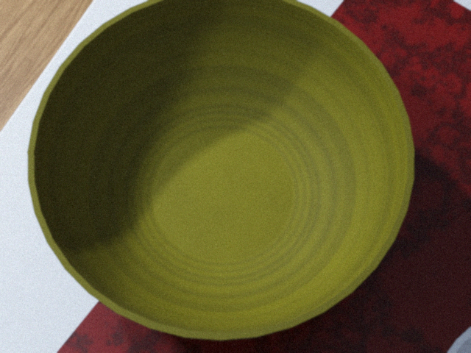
What's the depth of the bowl @ column 221, row 165 in this frame?
1: 108.8 cm 2: 228.3 cm 3: 51.8 cm
3
From the camera's viewpoint, is the spot at column 148, row 295 closer in than the spot at column 464, row 21?
1: Yes 2: No
1
Is it the spot at column 469, row 334 or the spot at column 42, row 39 that's closer to the camera?
1: the spot at column 469, row 334 2: the spot at column 42, row 39
1
What's the length of the vector from the bowl @ column 221, row 165 to the spot at column 360, row 89?
1: 15.7 cm 2: 8.0 cm
2
